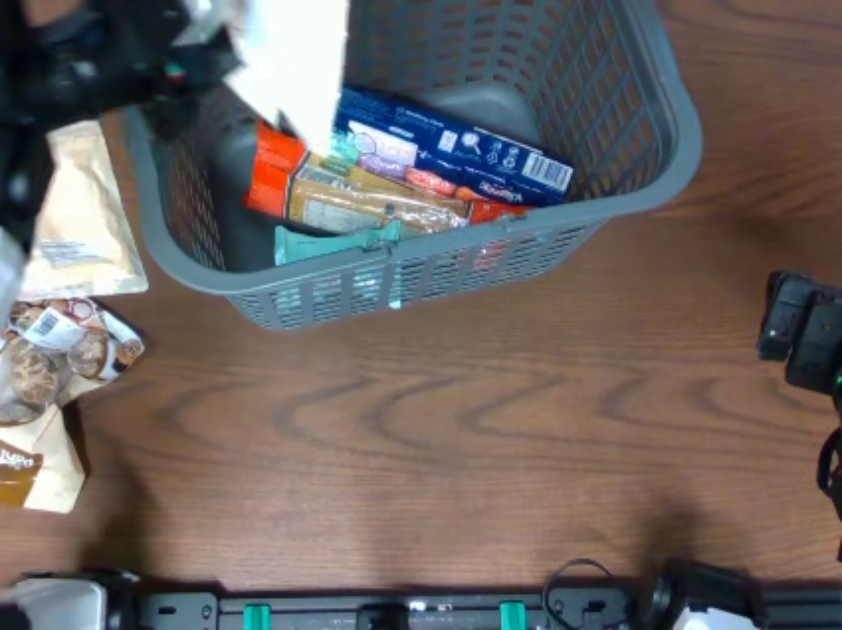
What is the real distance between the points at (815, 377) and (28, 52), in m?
0.54
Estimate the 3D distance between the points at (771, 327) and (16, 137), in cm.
49.8
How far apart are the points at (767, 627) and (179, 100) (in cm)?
56.8
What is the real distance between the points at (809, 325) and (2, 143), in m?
0.50
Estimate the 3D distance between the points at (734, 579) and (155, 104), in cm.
56.5
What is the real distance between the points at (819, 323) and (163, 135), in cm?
44.1
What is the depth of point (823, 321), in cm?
58.7
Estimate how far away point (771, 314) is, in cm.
61.9
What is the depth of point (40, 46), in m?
0.52
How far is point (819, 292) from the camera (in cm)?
58.9
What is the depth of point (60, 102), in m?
0.52
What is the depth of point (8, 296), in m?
0.47
